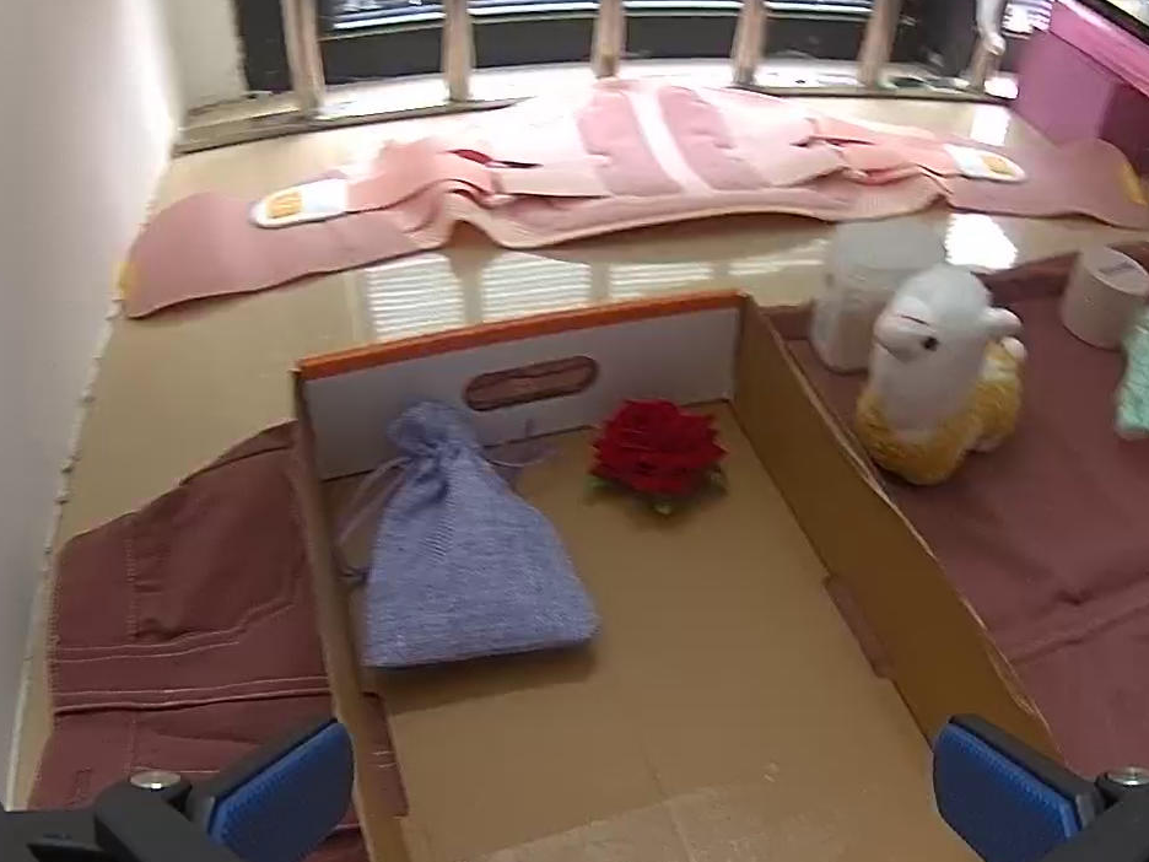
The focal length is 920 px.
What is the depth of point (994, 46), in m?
0.763
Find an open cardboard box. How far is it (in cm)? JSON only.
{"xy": [899, 545], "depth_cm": 36.6}
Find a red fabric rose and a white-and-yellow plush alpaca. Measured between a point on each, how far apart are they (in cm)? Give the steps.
Red fabric rose: at (659, 447), depth ~ 43.2 cm
White-and-yellow plush alpaca: at (942, 392), depth ~ 41.8 cm
Difference in the image plane ~ 13.6 cm
Depth difference = 43.2 - 41.8 = 1.4 cm
Distance = sqrt(difference in the image plane**2 + depth difference**2) = sqrt(13.6**2 + 1.4**2) = 13.7 cm
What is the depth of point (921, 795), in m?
0.350
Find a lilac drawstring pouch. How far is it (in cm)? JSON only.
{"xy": [469, 570], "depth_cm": 36.3}
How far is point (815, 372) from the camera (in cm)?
52.4
